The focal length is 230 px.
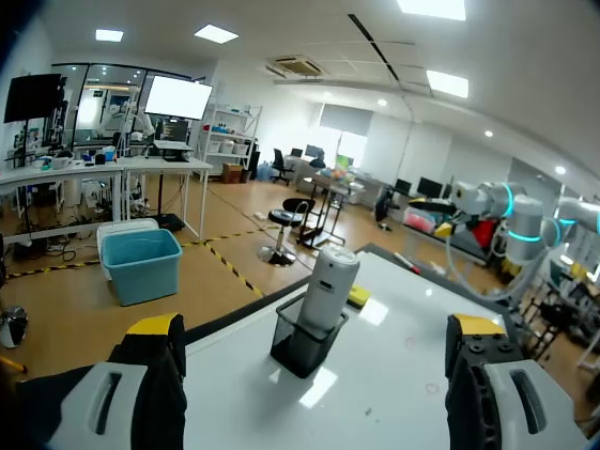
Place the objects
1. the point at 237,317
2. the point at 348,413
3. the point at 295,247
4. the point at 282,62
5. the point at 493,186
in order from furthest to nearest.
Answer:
the point at 282,62
the point at 295,247
the point at 493,186
the point at 237,317
the point at 348,413

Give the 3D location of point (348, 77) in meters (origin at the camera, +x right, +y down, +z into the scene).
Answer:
(0.854, -2.786, 3.544)

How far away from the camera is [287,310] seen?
28.9cm

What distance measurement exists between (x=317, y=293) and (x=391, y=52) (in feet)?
10.25

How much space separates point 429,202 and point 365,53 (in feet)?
9.77

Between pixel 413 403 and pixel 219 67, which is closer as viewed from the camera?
pixel 413 403

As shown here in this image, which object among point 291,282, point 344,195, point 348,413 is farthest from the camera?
point 344,195

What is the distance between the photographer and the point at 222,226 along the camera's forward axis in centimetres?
253.6

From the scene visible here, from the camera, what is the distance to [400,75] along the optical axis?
2669 mm

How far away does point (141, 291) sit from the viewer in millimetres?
1102

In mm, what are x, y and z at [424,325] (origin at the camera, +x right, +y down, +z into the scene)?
(291, 244, 444)

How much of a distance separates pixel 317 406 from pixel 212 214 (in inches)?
110.10

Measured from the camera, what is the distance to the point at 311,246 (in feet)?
8.54

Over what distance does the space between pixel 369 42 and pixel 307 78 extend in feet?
8.26

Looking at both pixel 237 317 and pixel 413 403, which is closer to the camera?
pixel 413 403

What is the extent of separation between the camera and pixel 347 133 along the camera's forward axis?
5.15 meters

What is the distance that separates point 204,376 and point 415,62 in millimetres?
3363

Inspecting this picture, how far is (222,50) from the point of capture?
3106mm

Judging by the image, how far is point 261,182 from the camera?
5.16 m

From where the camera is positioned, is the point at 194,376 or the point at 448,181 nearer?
the point at 194,376

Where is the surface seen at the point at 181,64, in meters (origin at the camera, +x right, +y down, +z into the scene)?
(-3.000, -3.843, 3.917)

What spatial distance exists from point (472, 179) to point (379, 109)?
2615mm

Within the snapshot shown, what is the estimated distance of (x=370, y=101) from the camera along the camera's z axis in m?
4.15
